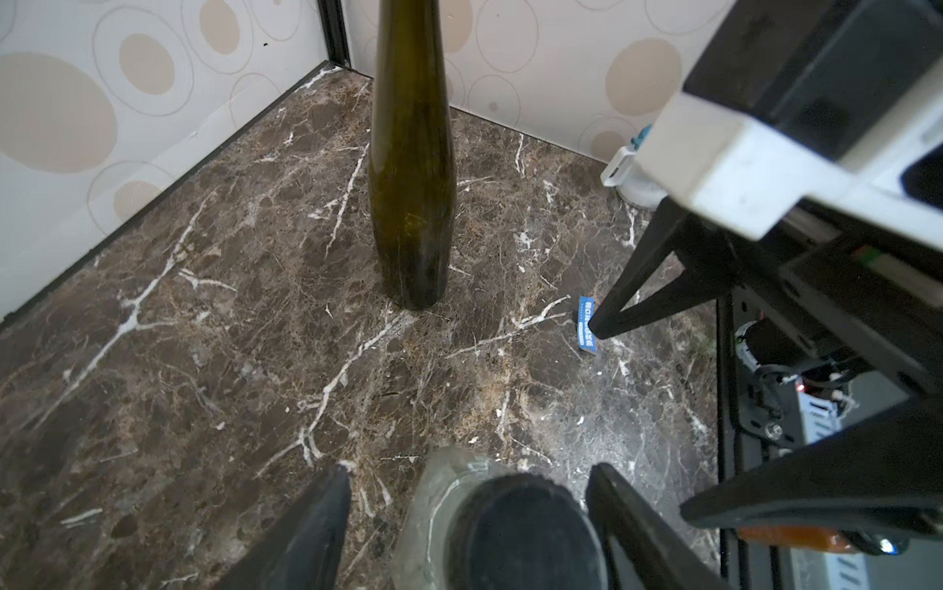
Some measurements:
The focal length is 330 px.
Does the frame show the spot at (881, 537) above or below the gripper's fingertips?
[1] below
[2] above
[1] below

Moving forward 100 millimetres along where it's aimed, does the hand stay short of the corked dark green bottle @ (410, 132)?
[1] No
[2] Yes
[2] Yes

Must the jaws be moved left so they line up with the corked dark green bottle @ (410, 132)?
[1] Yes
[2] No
[1] Yes

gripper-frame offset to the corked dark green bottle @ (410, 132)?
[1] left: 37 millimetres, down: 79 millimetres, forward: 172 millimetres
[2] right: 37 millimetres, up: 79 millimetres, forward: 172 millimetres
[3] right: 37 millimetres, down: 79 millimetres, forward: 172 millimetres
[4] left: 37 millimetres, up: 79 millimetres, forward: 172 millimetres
[4] left: 37 millimetres, up: 79 millimetres, forward: 172 millimetres

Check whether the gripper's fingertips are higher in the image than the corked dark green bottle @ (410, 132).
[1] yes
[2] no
[2] no

